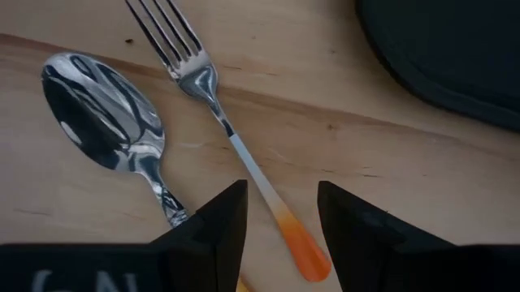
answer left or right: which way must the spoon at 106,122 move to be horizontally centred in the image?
right
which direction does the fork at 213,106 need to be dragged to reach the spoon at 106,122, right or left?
left
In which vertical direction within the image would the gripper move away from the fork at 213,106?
down
